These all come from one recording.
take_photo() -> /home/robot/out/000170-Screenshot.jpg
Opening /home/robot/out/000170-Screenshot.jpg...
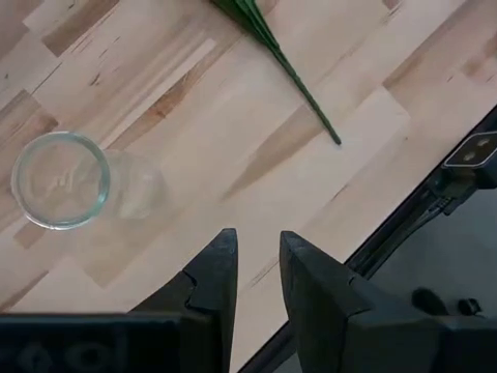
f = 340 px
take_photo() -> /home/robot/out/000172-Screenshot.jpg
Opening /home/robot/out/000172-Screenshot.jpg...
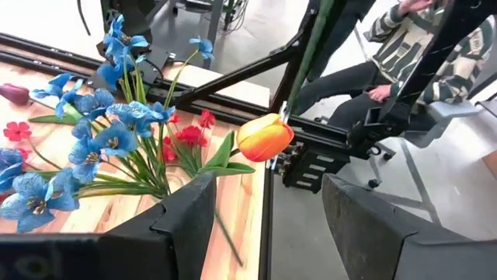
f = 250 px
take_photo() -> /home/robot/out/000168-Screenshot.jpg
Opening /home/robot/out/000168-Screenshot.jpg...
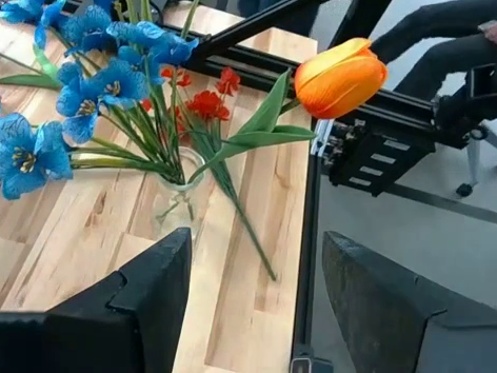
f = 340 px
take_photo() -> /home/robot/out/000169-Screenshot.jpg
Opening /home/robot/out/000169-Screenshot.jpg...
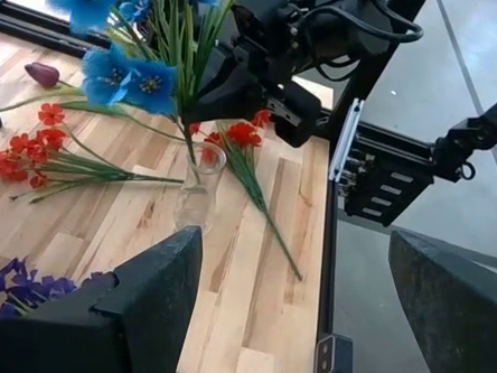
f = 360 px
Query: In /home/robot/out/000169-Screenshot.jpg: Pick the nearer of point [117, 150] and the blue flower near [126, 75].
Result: blue flower near [126, 75]
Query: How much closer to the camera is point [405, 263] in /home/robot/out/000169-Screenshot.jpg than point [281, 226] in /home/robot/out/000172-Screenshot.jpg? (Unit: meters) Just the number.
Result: 1.322
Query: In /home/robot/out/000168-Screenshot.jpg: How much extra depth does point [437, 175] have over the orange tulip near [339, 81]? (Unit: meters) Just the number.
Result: 1.651
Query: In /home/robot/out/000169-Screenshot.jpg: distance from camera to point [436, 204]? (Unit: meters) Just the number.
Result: 1.975
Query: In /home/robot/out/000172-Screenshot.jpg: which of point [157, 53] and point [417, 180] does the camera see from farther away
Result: point [417, 180]
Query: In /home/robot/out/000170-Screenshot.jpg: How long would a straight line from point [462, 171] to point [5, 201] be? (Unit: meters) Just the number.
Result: 0.397
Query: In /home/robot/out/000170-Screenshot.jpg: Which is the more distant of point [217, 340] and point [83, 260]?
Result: point [83, 260]
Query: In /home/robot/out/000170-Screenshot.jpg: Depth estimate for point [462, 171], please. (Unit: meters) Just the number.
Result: 0.296
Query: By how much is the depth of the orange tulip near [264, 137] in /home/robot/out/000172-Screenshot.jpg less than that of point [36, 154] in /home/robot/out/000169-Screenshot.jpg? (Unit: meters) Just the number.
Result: 0.293
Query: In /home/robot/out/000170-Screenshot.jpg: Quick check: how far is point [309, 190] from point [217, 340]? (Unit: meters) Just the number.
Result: 0.254
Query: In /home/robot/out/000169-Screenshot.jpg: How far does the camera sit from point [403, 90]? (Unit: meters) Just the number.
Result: 2.643
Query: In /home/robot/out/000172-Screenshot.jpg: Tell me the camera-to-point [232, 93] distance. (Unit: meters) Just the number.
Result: 0.688
